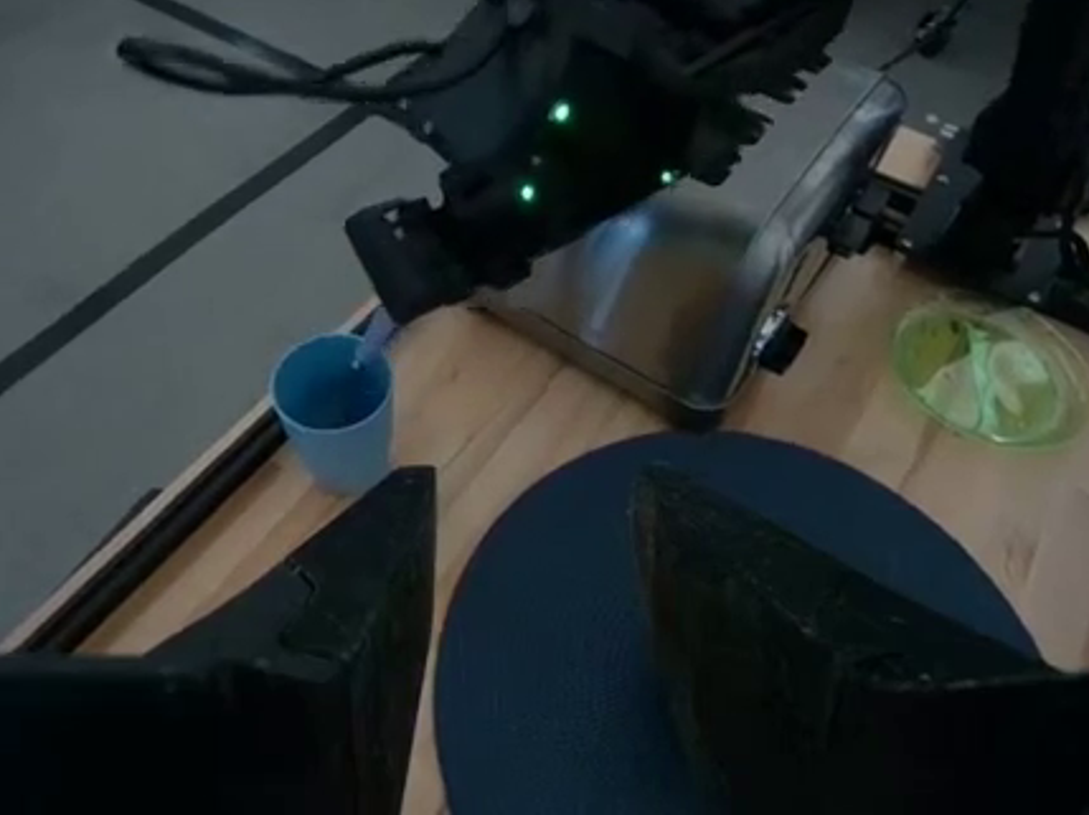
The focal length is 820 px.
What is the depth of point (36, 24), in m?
2.55
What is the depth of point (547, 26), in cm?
31.2
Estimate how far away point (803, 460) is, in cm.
60.6
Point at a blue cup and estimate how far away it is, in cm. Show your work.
Location: (333, 397)
Endpoints: (332, 336), (332, 491)
Apparent size = 491 − 336 = 155 px
Physical size ≈ 10.9 cm
Distance from the camera = focal length × physical size ÷ apparent size = 820 × 10.9 ÷ 155 = 57.7 cm
